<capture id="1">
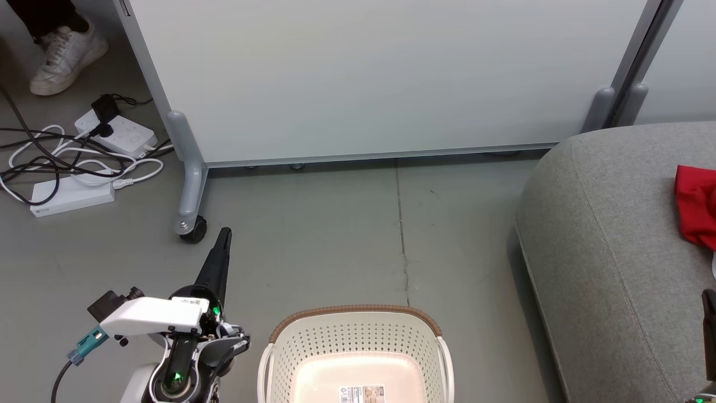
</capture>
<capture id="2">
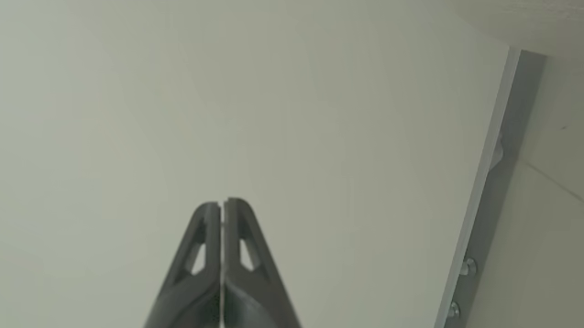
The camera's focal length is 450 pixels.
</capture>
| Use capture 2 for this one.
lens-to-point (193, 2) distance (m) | 0.64 |
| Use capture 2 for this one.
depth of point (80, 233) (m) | 0.75 |
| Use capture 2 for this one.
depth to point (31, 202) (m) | 0.71 |
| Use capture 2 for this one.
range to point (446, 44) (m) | 0.72 |
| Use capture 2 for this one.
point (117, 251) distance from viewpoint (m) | 0.77 |
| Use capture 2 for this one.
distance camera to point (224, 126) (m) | 0.72 |
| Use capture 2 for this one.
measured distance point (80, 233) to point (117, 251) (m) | 0.07 |
